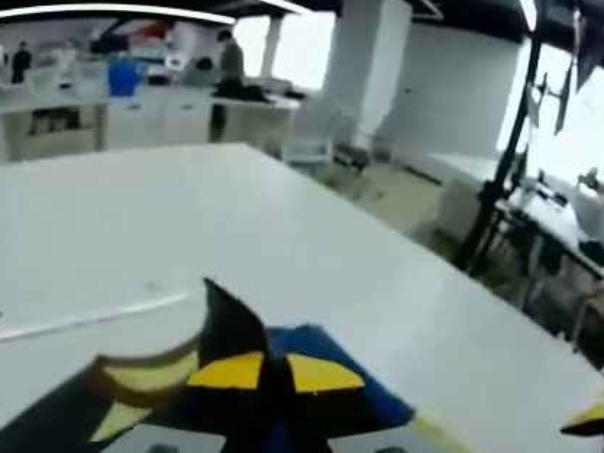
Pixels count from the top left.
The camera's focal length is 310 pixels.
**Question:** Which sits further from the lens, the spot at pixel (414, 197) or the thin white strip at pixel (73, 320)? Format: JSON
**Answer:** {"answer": "spot at pixel (414, 197)"}

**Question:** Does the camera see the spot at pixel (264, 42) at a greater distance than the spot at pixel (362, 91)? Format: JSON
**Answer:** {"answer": true}

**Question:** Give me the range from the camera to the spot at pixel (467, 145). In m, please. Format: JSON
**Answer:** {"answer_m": 3.81}

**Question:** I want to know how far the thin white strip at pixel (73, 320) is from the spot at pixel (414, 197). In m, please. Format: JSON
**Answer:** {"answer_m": 3.59}

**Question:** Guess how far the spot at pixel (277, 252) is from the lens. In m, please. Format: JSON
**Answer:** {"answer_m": 0.46}

